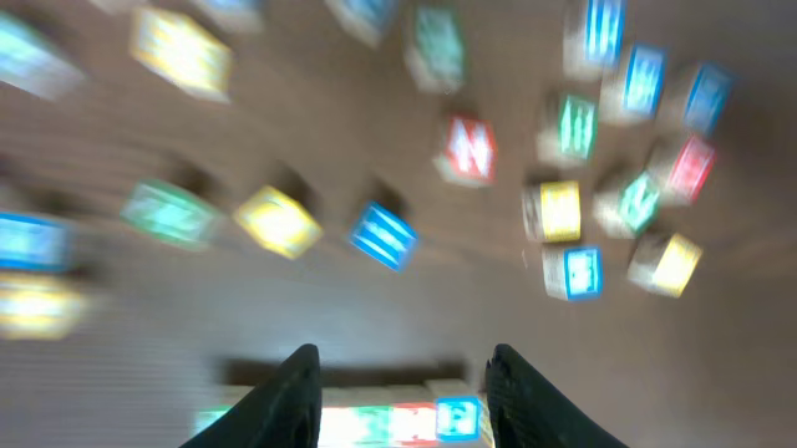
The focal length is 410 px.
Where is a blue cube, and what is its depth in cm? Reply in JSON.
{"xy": [382, 235], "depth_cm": 27.4}
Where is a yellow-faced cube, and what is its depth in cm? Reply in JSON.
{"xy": [272, 217], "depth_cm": 26.0}
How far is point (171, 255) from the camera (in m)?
0.276
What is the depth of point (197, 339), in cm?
27.9
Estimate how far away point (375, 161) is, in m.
0.303
